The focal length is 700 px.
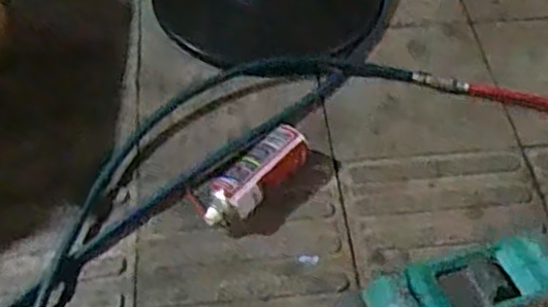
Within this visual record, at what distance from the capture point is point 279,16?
1.237 metres

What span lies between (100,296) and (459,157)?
567 mm

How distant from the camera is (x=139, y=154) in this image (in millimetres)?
1053

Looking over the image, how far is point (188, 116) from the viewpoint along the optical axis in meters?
1.085

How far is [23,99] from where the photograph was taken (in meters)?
1.218

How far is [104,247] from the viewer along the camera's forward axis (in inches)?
38.30

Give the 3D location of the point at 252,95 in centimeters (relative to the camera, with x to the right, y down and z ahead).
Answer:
(-3.5, -9.4, 113.2)

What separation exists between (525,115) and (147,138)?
0.596m

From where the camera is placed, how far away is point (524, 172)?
1.052 m

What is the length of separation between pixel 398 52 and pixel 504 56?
178 millimetres

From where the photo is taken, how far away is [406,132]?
43.61 inches

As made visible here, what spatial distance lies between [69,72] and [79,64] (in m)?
0.029

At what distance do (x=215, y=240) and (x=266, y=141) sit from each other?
0.169m

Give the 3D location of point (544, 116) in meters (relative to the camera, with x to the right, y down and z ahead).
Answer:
(0.429, -0.058, 1.102)

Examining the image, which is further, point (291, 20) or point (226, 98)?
point (291, 20)

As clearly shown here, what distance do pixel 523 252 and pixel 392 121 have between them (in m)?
0.945

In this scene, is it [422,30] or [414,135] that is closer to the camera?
[414,135]

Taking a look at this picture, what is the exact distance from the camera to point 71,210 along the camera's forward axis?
987 mm

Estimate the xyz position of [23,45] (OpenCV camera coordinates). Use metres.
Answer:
(-0.422, -0.181, 1.197)

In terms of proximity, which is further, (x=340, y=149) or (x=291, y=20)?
(x=291, y=20)

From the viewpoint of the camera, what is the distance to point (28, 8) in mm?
1190
